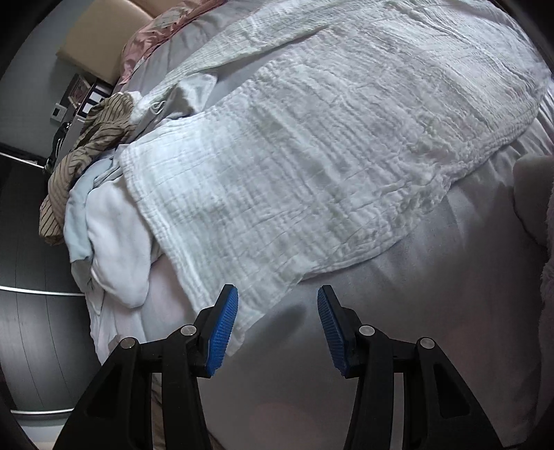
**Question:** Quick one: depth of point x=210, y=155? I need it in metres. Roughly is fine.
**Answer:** approximately 0.19m

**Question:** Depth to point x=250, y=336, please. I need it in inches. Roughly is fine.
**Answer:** approximately 6in

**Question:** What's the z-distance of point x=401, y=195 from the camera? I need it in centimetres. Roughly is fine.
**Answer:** approximately 12cm

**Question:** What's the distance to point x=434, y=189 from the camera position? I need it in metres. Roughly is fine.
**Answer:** approximately 0.11m

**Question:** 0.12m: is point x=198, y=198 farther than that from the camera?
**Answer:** yes

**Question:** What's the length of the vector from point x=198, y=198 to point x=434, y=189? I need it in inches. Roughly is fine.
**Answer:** approximately 7in

